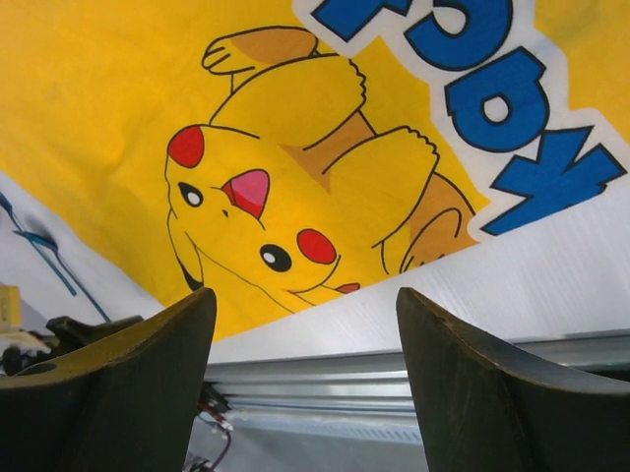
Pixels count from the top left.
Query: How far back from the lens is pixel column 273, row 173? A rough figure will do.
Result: 27 centimetres
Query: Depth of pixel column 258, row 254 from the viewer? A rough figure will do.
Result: 33 centimetres
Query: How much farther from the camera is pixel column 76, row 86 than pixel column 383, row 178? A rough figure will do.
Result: 6 centimetres
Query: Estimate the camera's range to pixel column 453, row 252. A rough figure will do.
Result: 25 centimetres
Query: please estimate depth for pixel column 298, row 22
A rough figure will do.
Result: 19 centimetres
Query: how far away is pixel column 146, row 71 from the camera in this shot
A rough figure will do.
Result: 25 centimetres
